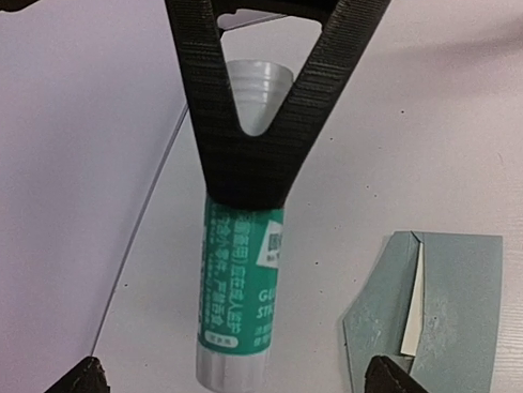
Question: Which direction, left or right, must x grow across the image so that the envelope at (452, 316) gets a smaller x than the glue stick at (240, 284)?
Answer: left

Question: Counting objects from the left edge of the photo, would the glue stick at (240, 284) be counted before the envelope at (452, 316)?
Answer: yes

